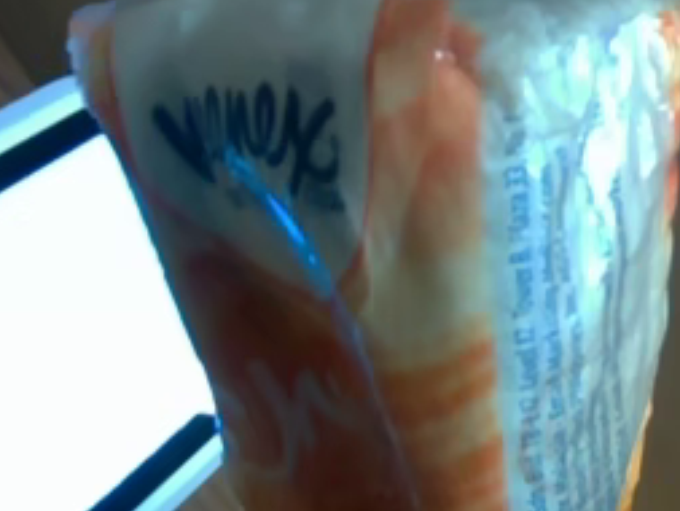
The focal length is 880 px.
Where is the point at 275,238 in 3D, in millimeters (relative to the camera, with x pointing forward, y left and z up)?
(70, 5, 1)

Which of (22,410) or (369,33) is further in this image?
(22,410)

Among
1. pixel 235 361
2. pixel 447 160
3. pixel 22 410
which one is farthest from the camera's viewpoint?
pixel 22 410

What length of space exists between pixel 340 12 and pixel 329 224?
0.049 ft

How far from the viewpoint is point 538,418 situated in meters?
0.066

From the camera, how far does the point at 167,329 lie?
203mm

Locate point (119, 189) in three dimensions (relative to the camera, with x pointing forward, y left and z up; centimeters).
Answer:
(20.2, 4.5, 1.4)

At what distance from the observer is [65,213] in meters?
0.195

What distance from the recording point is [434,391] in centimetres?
6.5

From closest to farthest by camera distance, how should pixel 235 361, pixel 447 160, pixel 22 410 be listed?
pixel 447 160 → pixel 235 361 → pixel 22 410

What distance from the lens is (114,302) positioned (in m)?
0.198

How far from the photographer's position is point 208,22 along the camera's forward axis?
0.222 feet

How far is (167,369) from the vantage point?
0.202m

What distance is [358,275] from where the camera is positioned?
6.4 centimetres

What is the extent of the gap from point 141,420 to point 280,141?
0.144 meters

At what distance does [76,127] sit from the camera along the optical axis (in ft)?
0.651

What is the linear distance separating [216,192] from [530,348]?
2.7 centimetres

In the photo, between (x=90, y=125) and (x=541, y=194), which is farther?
(x=90, y=125)

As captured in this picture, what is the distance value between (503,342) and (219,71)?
0.094ft

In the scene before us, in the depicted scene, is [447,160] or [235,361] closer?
[447,160]

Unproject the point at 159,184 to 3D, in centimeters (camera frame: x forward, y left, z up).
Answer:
(7.4, 1.4, 0.6)
